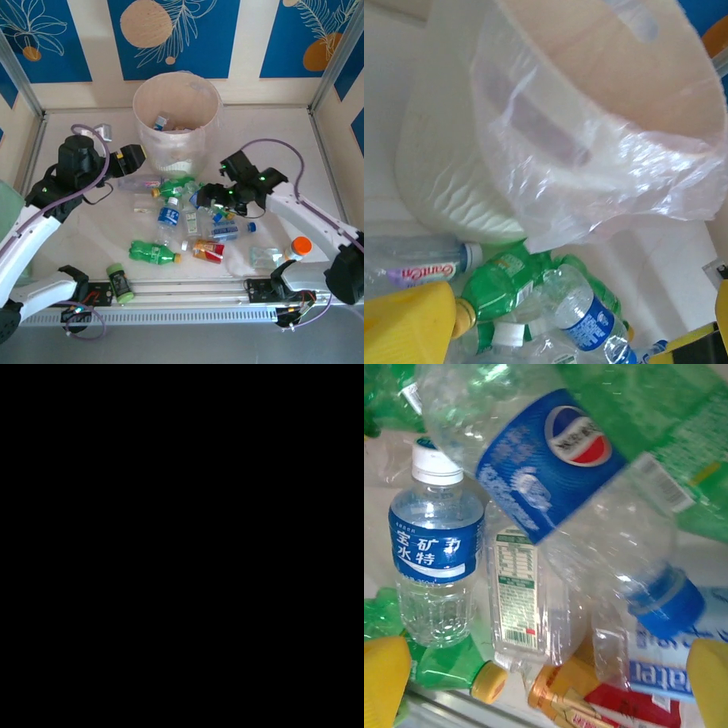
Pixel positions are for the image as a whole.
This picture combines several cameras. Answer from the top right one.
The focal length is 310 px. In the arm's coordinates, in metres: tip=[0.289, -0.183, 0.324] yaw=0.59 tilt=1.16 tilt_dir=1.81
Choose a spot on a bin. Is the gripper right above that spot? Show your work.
Bin: at (444, 181)
Going straight down, the gripper lands at: (388, 359)
Gap right in the image ≈ -0.016 m, ignoring height (the point only appears right of the landing spot because of the viewpoint)
Gap up in the image ≈ 0.133 m
Image right, in the arm's axes = (cos(yaw), sin(yaw)) = (cos(0.59), sin(0.59)) = (0.831, 0.556)
Image up, in the arm's axes = (-sin(yaw), cos(yaw)) = (-0.556, 0.831)
Move = gap right × image right + gap up × image up = -0.016 × (0.831, 0.556) + 0.133 × (-0.556, 0.831) = (-0.087, 0.102) m
Target = tip + move = (0.289, -0.183) + (-0.087, 0.102) = (0.202, -0.081) m
Length of the move = √((-0.087)² + 0.102²) = 0.134 m
Lined up (within 0.02 m)? 0.134 ≥ 0.02, so no
